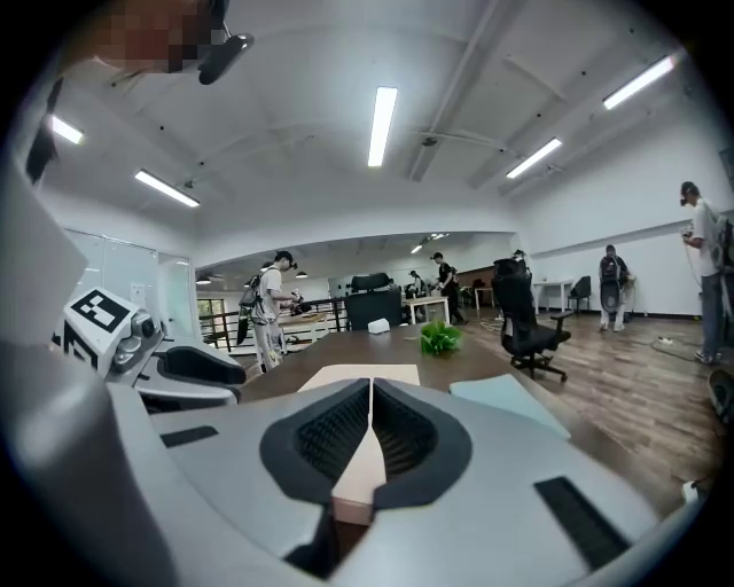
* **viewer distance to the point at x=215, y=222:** 3.06 m
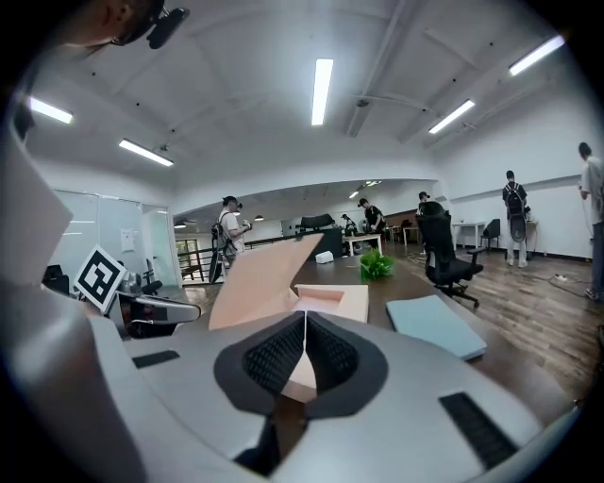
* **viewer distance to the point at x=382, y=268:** 0.57 m
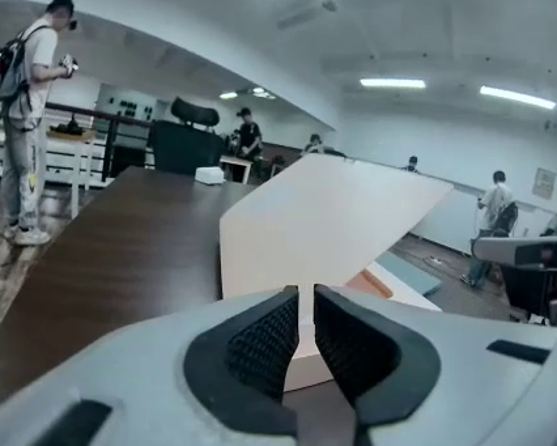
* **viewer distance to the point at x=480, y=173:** 2.67 m
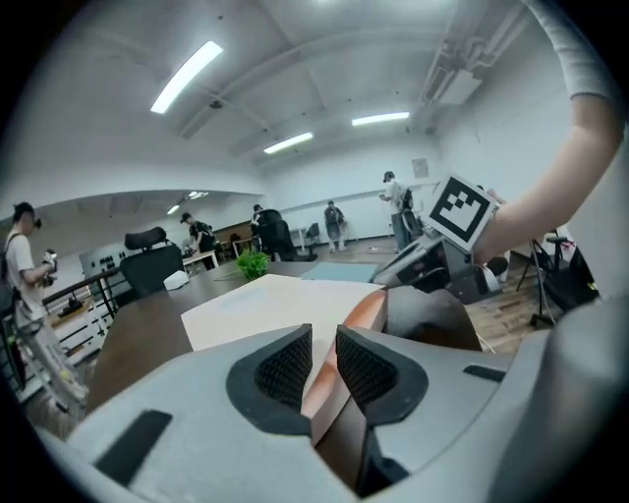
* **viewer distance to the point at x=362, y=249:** 3.81 m
